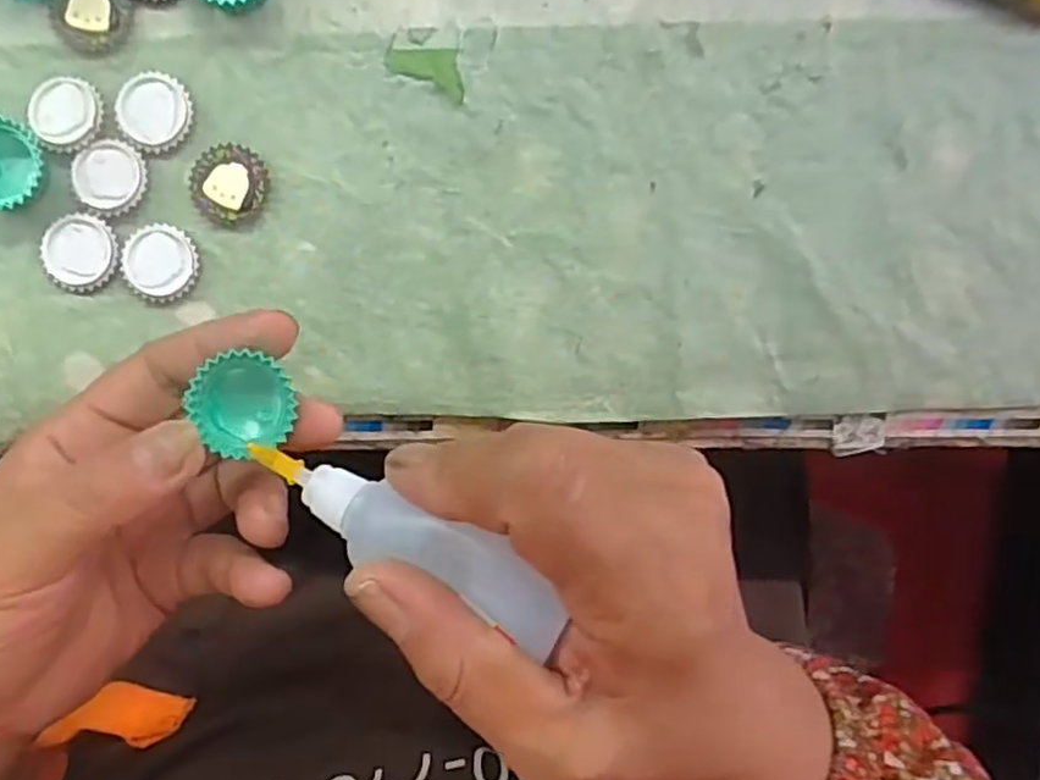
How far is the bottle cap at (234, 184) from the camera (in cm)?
29.3
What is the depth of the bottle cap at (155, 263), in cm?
29.4
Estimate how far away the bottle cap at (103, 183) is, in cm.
29.1
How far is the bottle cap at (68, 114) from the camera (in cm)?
28.9
